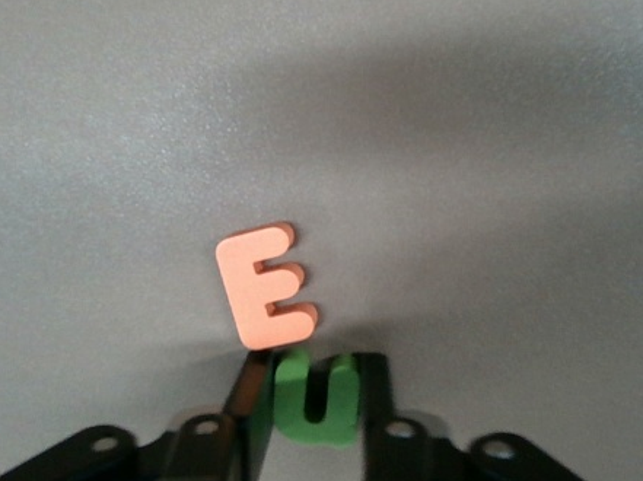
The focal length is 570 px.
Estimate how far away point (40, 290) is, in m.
0.16
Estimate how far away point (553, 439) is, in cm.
15.7
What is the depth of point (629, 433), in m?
0.15
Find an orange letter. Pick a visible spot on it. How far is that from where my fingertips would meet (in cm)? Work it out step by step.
Where the fingertips would meet: pixel (314, 402), depth ≈ 16.4 cm
Orange letter: pixel (266, 327), depth ≈ 14.9 cm
Ahead = object depth − fingertip depth = 14.9 − 16.4 = -1.5 cm
Right of the fingertips ≈ -1.2 cm
Down from the fingertips ≈ -2.6 cm
Total distance = √(ahead² + right² + down²) = √((-1.5)² + (-1.2)² + (-2.6)²) = 3.2 cm
